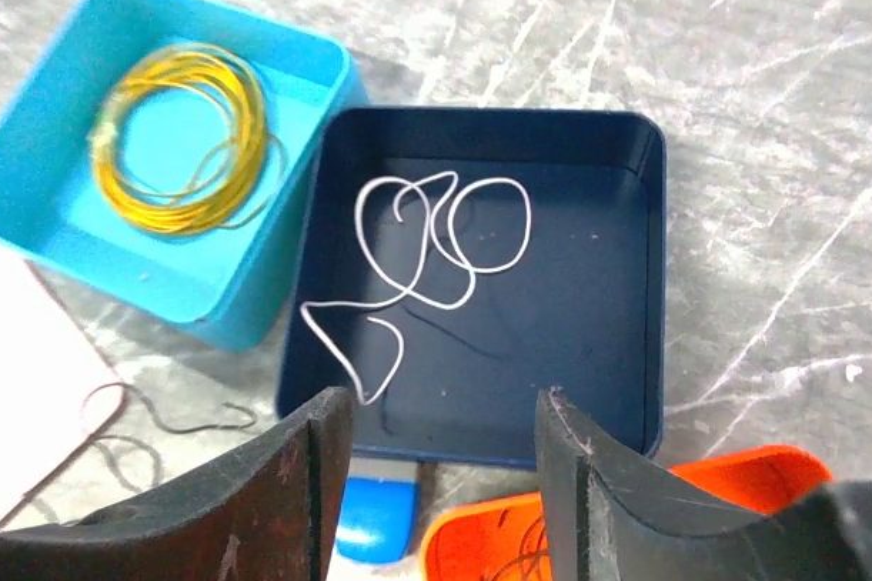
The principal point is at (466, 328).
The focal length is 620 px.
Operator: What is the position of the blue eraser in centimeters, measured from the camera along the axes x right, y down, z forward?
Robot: (-4.3, 8.0, 31.6)
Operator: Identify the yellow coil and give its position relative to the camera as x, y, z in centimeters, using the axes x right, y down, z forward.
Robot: (-17.9, -17.3, 40.8)
